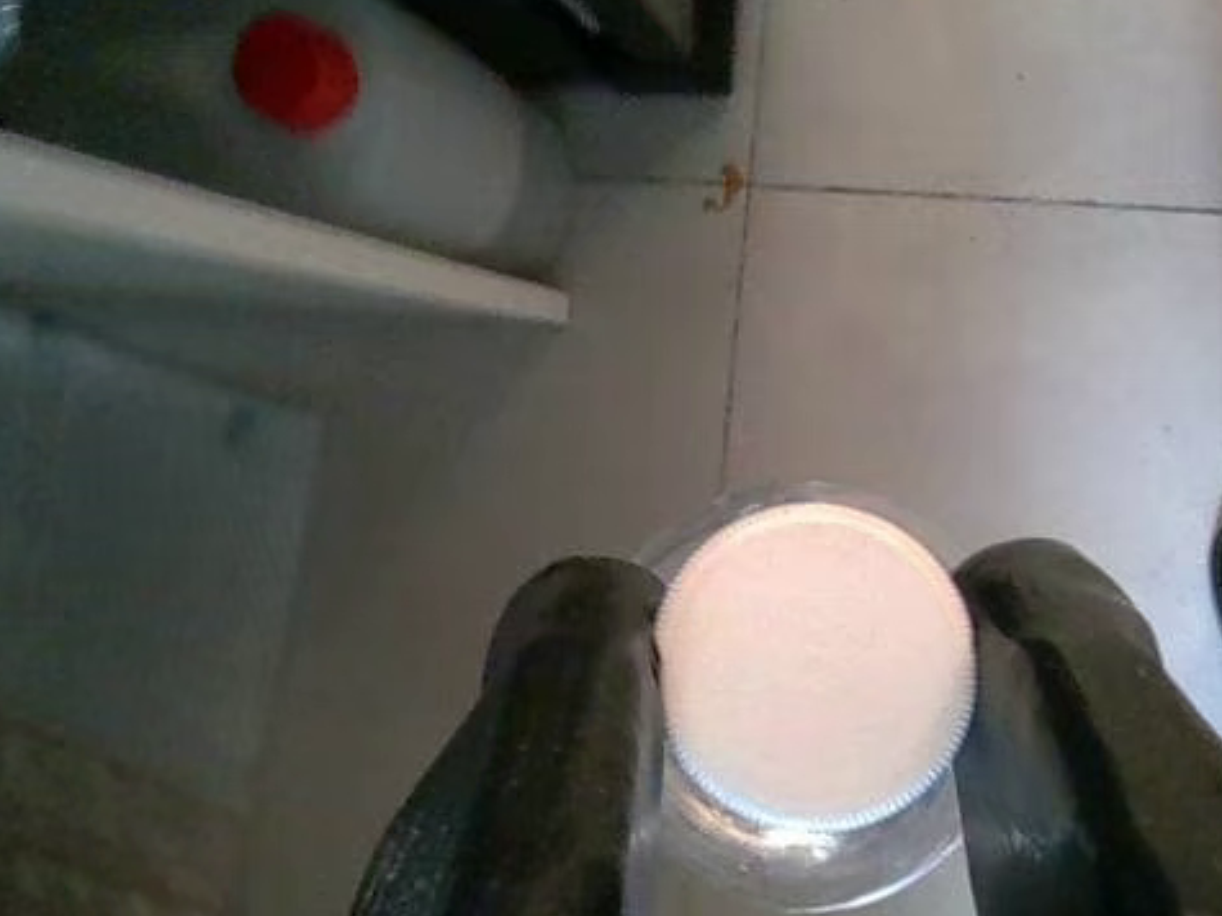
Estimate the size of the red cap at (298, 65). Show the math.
True span ≈ 4.6 cm
Endpoints: (270, 123), (320, 24)
Apparent span = √((320 - 270)² + (123 - 24)²) = 111 px
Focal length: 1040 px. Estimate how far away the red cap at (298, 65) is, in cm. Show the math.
Distance = focal length · true span / apparent span = 1040 · 4.6 / 111 = 43.1 cm
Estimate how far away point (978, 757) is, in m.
0.091
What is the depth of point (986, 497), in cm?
59.4
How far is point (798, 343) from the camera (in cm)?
60.6
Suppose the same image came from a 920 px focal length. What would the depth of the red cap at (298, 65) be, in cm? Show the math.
Distance = focal length · true span / apparent span = 920 · 4.6 / 111 = 38.1 cm
